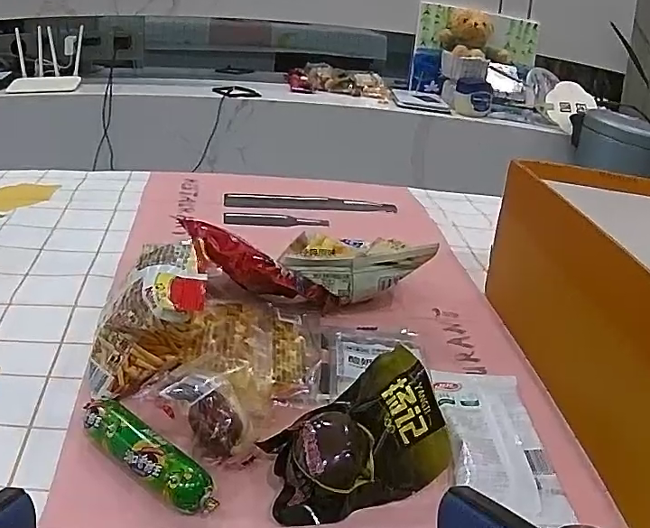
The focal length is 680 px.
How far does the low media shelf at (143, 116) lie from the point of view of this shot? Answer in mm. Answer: Maybe 1627 mm.
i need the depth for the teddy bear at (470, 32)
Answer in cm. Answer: Close to 181.7 cm.
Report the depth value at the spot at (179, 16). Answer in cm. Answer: About 178.0 cm from the camera.
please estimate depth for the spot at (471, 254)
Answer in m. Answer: Its depth is about 0.610 m.
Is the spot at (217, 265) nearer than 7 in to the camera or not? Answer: no
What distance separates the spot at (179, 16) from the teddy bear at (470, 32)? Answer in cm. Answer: They're about 81.6 cm apart.
